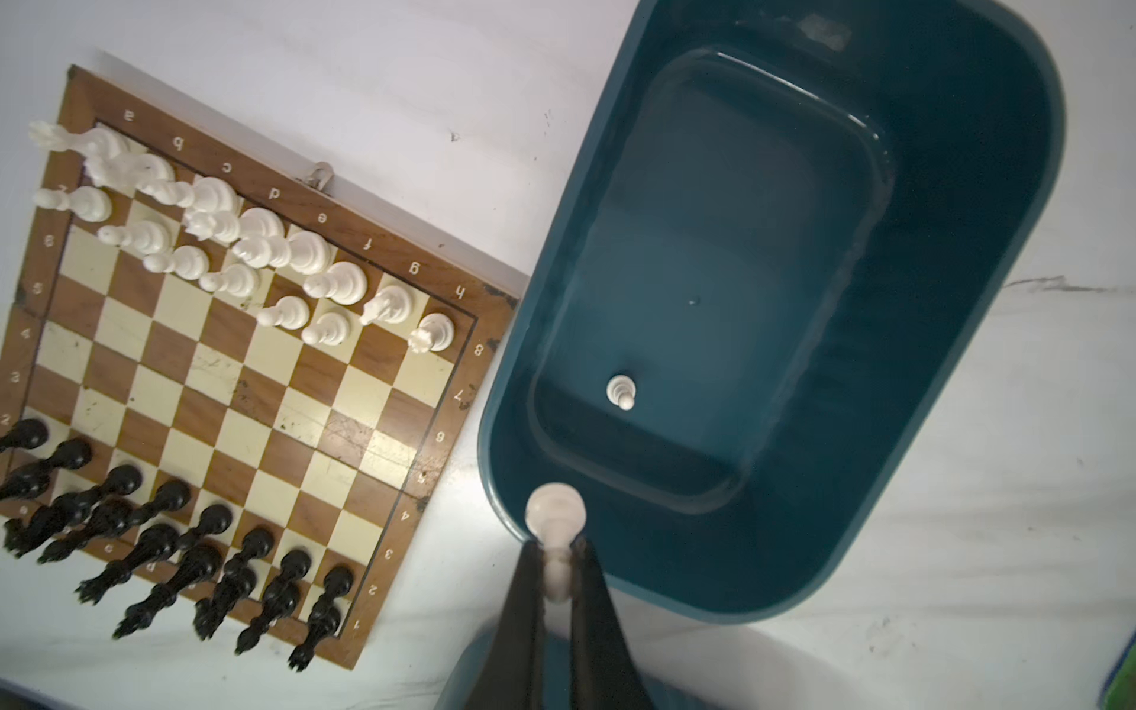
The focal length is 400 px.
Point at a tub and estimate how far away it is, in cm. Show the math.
Position in the image: (959, 307)
Edge pixels: (562, 199), (959, 357)
Size in pixels = √((959 - 562)² + (357 - 199)²) = 427 px
Real size ≈ 16.4 cm
Depth = focal length × real size / size in pixels = 400 × 16.4 / 427 = 15.4 cm
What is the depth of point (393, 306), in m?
0.195
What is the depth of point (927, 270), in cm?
17.2
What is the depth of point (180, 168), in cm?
19.7
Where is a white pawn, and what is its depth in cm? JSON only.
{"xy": [555, 514], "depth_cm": 10.2}
